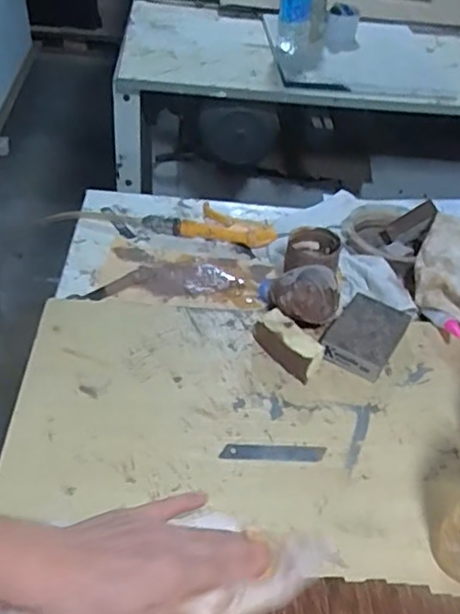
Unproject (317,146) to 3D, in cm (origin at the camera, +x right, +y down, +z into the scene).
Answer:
(20.2, -36.8, 150.4)

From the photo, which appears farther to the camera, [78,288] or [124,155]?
[124,155]

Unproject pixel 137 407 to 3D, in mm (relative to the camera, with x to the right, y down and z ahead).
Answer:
(-92, 101, 615)

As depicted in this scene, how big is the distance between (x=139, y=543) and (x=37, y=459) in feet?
0.670

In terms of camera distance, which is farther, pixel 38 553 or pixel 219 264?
pixel 219 264

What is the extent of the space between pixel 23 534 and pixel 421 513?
1.156 feet

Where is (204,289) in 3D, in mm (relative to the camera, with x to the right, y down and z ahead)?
(-32, -19, 781)

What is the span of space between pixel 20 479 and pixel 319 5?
1109mm

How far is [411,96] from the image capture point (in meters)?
1.242

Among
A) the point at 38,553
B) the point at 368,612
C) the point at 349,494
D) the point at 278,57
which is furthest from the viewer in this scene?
the point at 278,57

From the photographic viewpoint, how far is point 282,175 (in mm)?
1698

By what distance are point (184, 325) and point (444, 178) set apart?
51.02 inches

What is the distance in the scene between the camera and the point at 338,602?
423mm

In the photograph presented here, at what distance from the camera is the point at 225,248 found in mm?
851

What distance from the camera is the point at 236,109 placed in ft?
4.118

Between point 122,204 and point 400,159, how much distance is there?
1.065 metres

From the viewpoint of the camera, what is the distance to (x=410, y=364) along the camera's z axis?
2.288 ft

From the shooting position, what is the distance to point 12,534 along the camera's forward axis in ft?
1.182

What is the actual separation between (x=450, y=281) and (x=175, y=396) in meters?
0.347

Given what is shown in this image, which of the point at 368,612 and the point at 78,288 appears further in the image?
the point at 78,288

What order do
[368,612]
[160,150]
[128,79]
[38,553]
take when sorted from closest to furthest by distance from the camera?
[38,553] → [368,612] → [128,79] → [160,150]

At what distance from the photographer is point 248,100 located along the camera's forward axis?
1234mm

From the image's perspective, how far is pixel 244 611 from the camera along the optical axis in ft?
1.238
